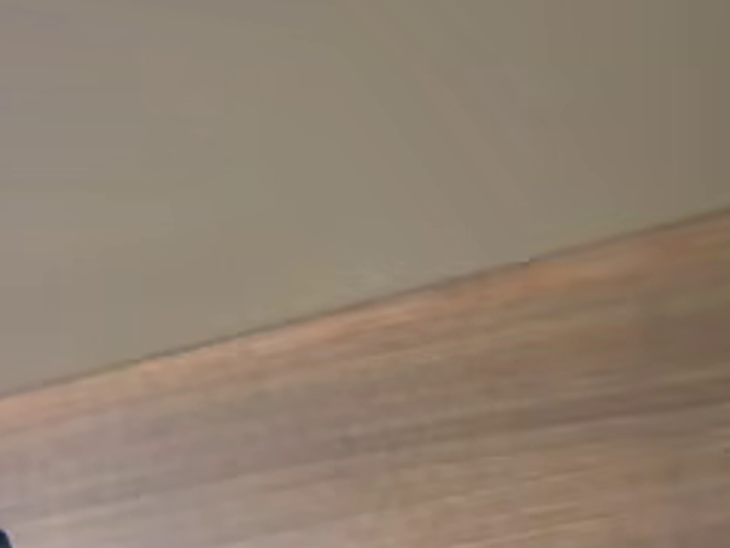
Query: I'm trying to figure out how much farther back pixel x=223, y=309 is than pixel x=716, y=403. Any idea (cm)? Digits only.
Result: 12.2
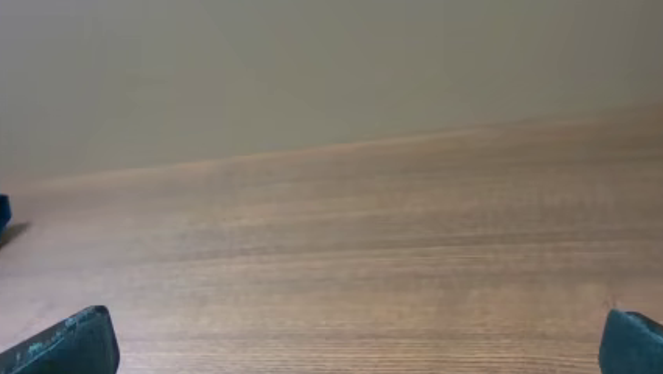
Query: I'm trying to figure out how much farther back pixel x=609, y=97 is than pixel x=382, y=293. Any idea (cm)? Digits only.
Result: 15.1
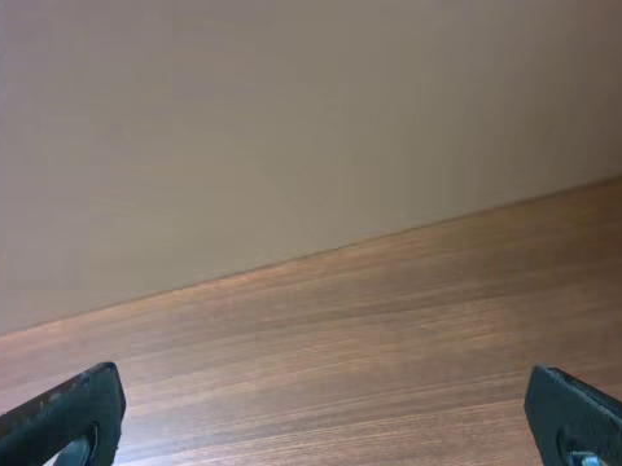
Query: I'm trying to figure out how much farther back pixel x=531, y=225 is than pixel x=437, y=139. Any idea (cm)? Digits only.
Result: 7.0
